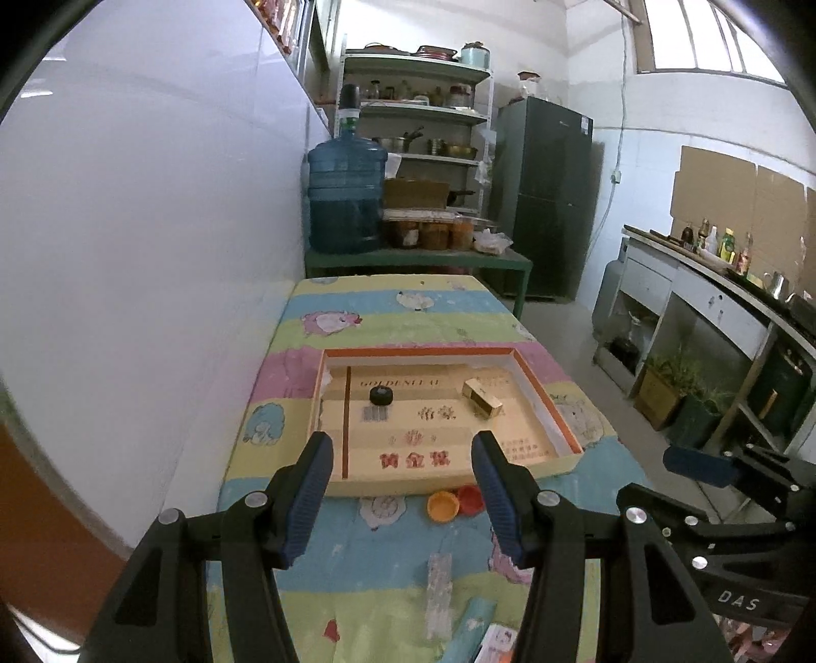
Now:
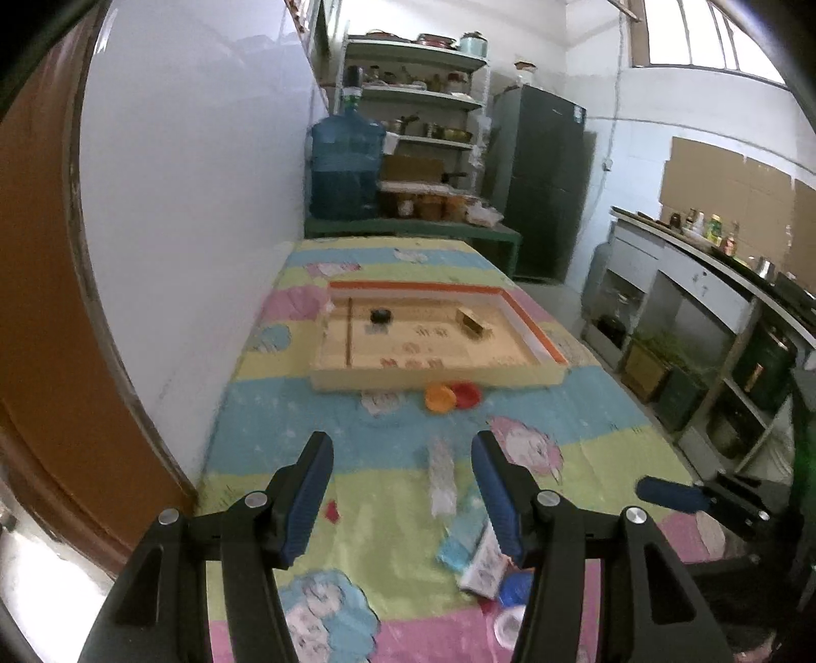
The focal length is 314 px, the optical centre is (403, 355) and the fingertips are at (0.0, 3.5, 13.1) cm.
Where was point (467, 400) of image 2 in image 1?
[471, 506]
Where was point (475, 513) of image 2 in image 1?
[470, 634]
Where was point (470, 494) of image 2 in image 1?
[467, 613]
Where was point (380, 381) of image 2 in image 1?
[379, 489]
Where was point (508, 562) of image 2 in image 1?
out of view
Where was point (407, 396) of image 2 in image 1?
[408, 502]
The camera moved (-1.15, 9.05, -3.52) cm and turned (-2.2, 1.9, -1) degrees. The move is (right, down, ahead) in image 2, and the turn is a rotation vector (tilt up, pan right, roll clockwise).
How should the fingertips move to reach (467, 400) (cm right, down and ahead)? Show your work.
In image 1: (471, 506)
Lens distortion: too large to triangulate
Depth ≈ 31.8 cm
Right of the camera ≈ 6.6 cm
Down from the camera ≈ 4.7 cm
From the fingertips = (right, down, depth) − fingertips = (6.6, 4.7, 31.8) − (0.0, 3.5, 13.1) = (6.6, 1.2, 18.7) cm
Between the fingers? no
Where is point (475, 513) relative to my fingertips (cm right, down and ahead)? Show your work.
In image 1: (470, 634)
Lens distortion: too large to triangulate
Depth ≈ 21.1 cm
Right of the camera ≈ 5.4 cm
Down from the camera ≈ 11.9 cm
From the fingertips = (right, down, depth) − fingertips = (5.4, 11.9, 21.1) − (0.0, 3.5, 13.1) = (5.4, 8.4, 8.0) cm
Between the fingers? no
